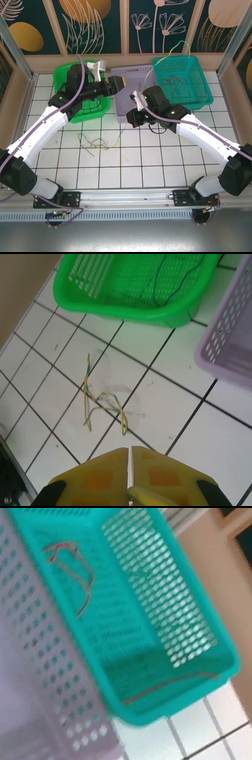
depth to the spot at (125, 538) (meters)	0.658
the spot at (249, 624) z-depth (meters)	0.764
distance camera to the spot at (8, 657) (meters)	0.477
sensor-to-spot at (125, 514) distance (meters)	0.655
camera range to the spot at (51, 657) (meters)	0.453
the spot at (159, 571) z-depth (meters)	0.633
